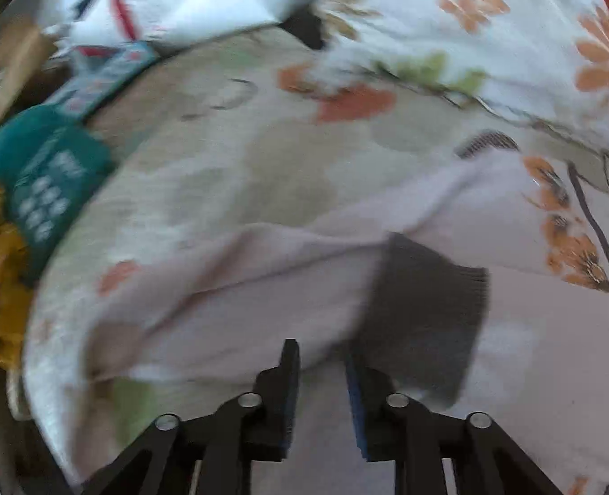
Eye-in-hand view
which nearer the point at <181, 208> vs the point at <229, 284>: point at <229, 284>
which nearer the point at <393, 366> vs the point at <336, 197>: point at <393, 366>
which nearer the point at <102, 133> vs the point at <241, 366>: point at <241, 366>
measured depth of the point at <461, 59> (mm): 206
Distance (the point at <181, 208>, the point at <241, 366>) (mm): 152
Distance (the point at <102, 133>, the point at <393, 366>) (mm): 487
straight-line distance the point at <461, 59> to the point at <229, 284> (mm): 312
